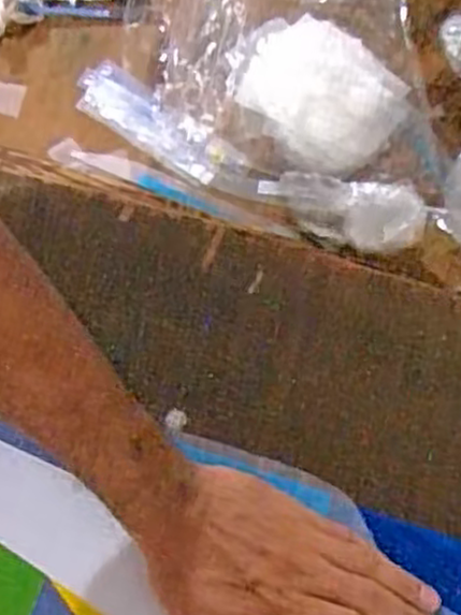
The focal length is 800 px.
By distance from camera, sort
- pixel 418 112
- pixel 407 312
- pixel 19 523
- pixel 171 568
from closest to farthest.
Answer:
pixel 171 568, pixel 19 523, pixel 407 312, pixel 418 112

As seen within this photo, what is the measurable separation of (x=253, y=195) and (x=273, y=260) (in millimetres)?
79

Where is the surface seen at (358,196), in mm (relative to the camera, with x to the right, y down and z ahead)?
(92, -80, 582)

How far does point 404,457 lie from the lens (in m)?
0.520

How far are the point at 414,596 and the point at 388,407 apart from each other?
116 mm

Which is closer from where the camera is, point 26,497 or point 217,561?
point 217,561

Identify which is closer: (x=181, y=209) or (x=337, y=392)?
(x=337, y=392)

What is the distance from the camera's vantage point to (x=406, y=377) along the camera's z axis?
53.9 cm

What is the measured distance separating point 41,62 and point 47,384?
37.6 centimetres

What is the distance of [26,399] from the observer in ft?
1.338

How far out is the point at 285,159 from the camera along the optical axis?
63.4cm

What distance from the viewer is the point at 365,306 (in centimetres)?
55.6

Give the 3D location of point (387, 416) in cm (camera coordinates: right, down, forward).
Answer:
(10.2, 7.1, 53.1)

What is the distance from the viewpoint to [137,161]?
635mm

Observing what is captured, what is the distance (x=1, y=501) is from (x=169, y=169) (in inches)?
11.20

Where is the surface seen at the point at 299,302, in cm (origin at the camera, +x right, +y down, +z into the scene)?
(4.8, -0.4, 56.0)

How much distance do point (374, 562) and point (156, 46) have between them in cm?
43.6

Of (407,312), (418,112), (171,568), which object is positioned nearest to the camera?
(171,568)

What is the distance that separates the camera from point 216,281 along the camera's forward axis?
56.3 cm

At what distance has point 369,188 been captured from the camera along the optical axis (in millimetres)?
578

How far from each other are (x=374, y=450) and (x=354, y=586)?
0.093m

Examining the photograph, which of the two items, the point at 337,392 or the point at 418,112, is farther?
the point at 418,112

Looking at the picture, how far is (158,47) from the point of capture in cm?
65.9
